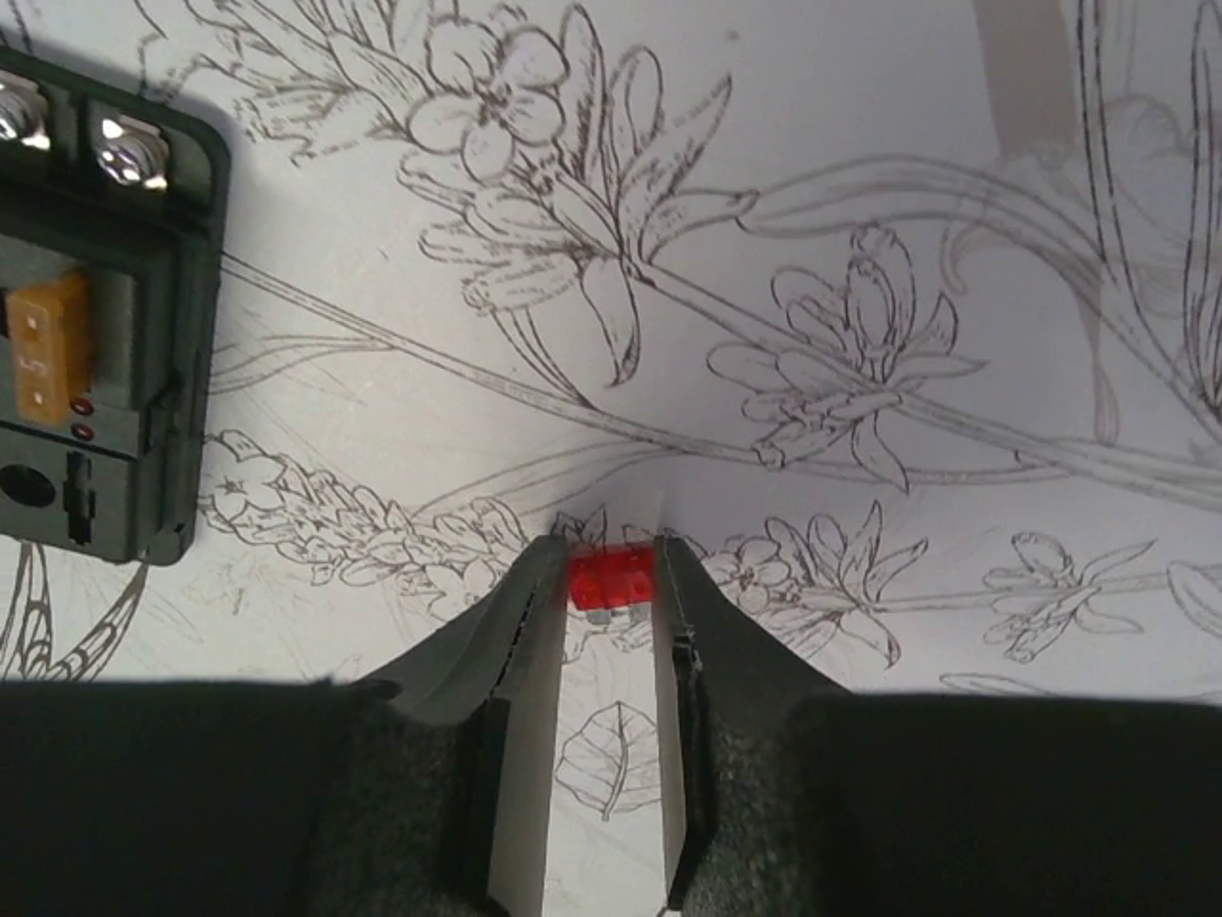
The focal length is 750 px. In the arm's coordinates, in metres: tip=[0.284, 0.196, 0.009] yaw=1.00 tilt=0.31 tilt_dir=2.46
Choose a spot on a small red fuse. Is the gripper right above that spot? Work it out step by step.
Small red fuse: at (611, 574)
Going straight down, the gripper lands at: (588, 549)
Error right in the image ≈ 0.004 m
Error up in the image ≈ -0.005 m
Image right, in the arm's axes = (cos(yaw), sin(yaw)) = (cos(1.00), sin(1.00)) = (0.540, 0.841)
Image up, in the arm's axes = (-sin(yaw), cos(yaw)) = (-0.841, 0.540)
Move = error right · image right + error up · image up = 0.004 · (0.540, 0.841) + (-0.005) · (-0.841, 0.540) = (0.006, 0.001) m
Target = tip + move = (0.284, 0.196) + (0.006, 0.001) = (0.290, 0.197) m
Length of the move = √(0.006² + 0.001²) = 0.006 m
Lined up (within 0.02 m)? 0.006 < 0.02, so yes
